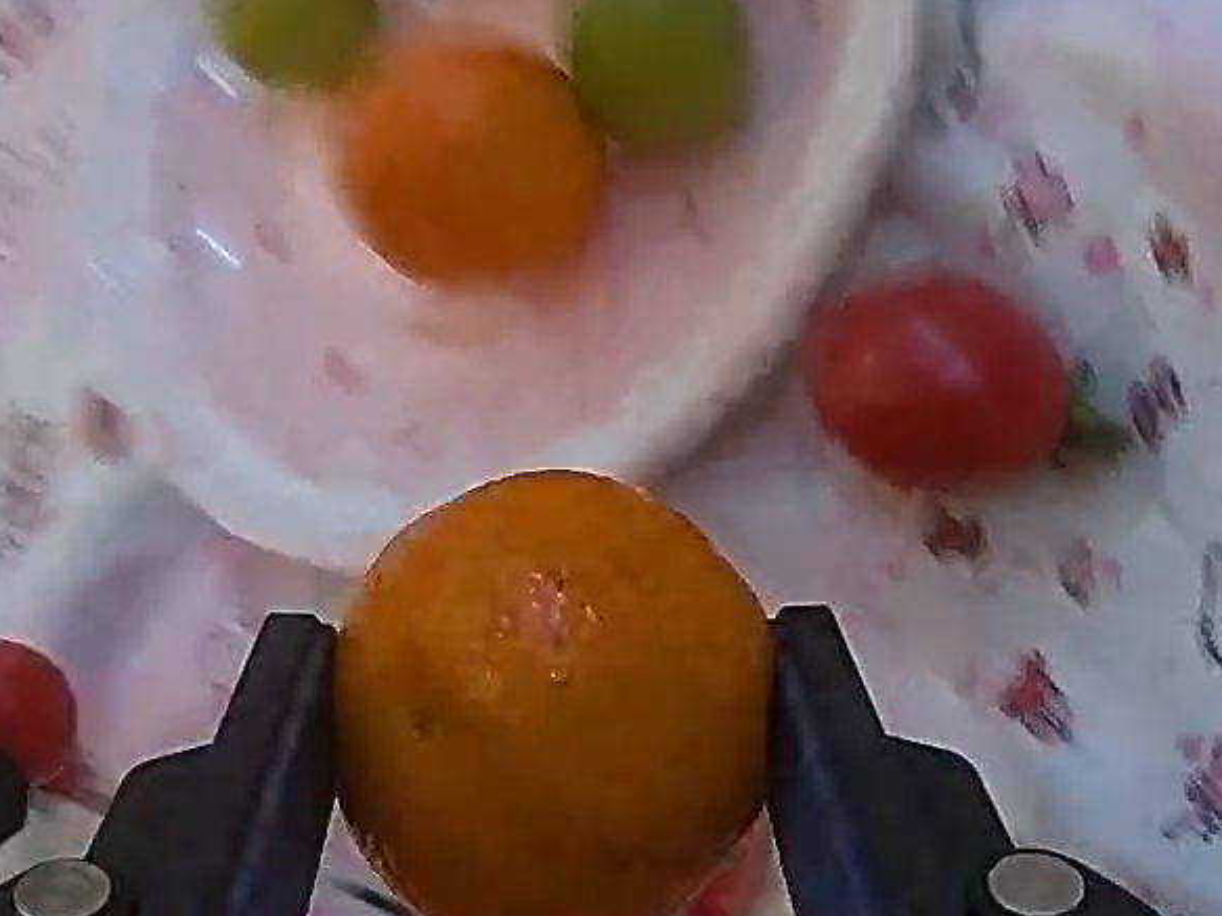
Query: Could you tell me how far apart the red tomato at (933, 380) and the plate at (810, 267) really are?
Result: 2.4 cm
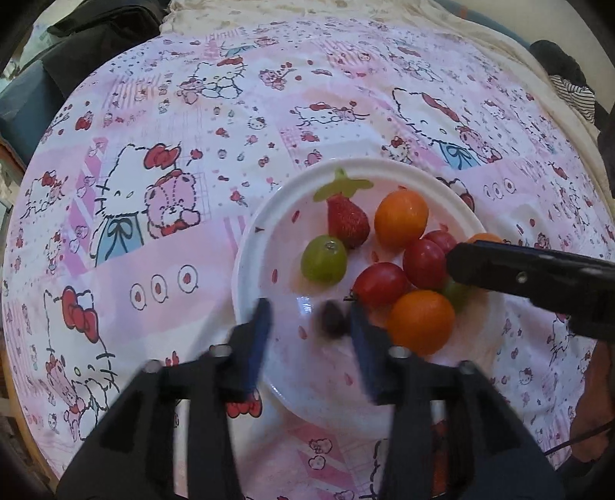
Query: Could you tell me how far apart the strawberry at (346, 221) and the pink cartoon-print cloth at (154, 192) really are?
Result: 14.8 cm
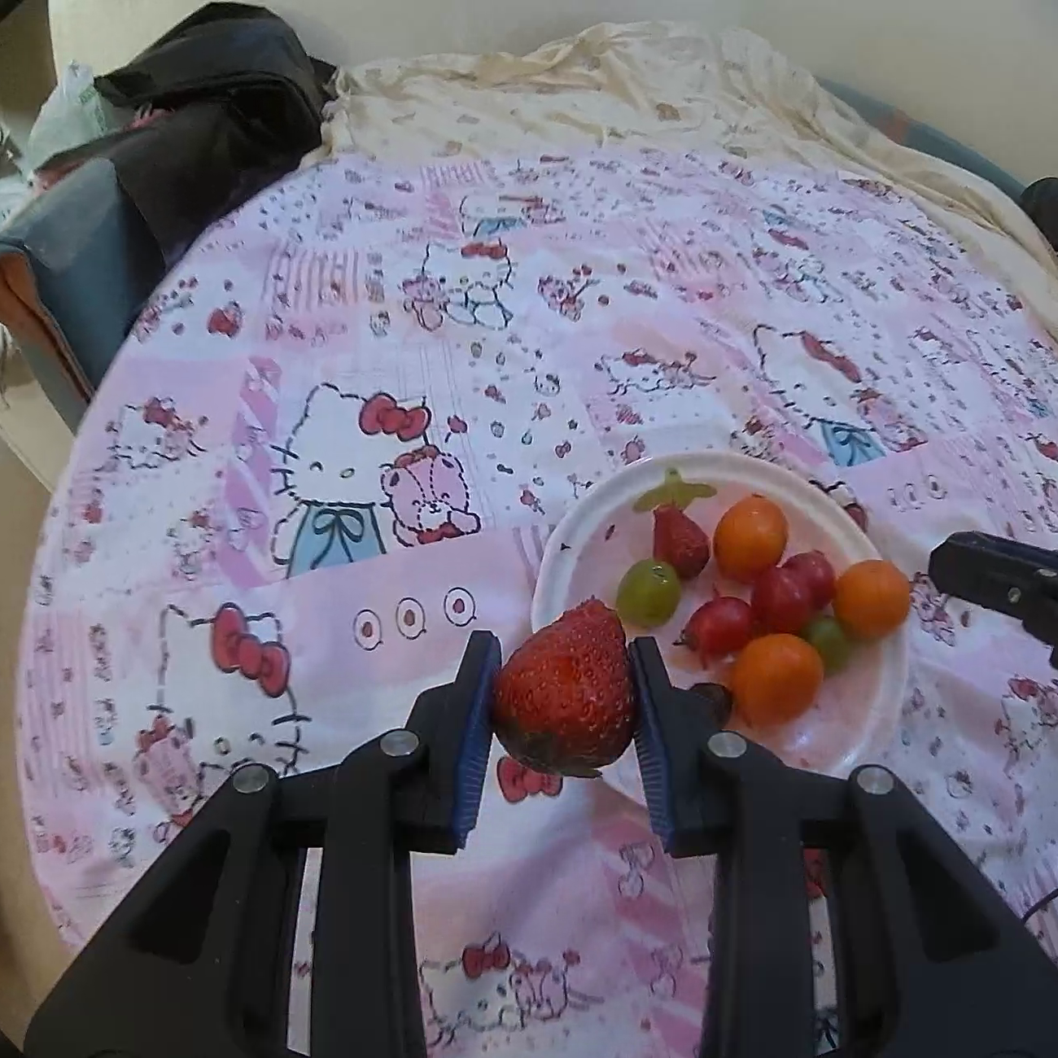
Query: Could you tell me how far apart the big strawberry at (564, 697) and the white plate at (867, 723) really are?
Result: 19.6 cm
